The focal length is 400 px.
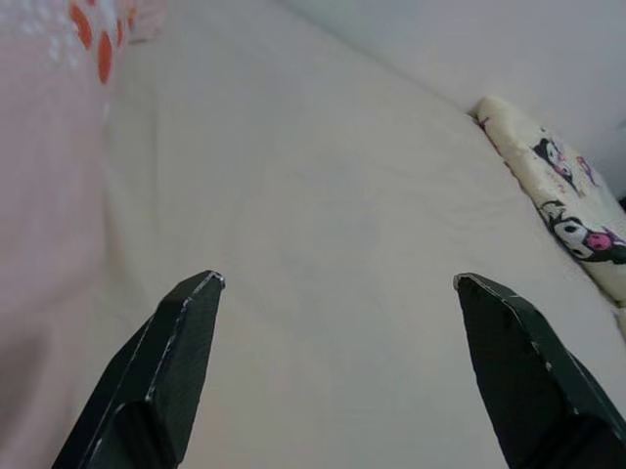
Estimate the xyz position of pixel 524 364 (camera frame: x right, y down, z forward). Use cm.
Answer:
(4.1, 2.6, 7.8)

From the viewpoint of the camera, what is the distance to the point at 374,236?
0.479 m

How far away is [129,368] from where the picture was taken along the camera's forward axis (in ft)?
0.230

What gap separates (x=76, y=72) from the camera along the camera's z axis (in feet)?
0.729

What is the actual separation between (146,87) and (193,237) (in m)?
0.194

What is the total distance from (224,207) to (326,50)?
565mm

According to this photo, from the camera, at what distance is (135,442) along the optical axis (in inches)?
2.68

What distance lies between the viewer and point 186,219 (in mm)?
346

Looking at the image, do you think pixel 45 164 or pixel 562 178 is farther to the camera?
pixel 562 178

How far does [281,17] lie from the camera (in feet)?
2.614

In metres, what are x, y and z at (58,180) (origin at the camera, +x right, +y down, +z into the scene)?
(-0.115, -0.024, 0.176)

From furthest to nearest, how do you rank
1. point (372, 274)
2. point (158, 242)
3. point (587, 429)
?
1. point (372, 274)
2. point (158, 242)
3. point (587, 429)

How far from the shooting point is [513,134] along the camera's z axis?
1082 millimetres

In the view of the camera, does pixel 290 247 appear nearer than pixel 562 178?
Yes

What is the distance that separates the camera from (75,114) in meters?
0.208

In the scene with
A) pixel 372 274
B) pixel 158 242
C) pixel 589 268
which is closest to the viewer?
pixel 158 242

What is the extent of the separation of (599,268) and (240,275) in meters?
0.886

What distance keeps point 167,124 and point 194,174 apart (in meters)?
0.067

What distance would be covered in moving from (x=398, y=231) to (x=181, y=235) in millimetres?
287

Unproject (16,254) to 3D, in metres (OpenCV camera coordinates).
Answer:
(-0.105, 0.007, 0.138)

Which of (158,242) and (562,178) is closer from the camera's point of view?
(158,242)

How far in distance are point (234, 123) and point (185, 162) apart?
101 millimetres

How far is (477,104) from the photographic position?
1149 mm
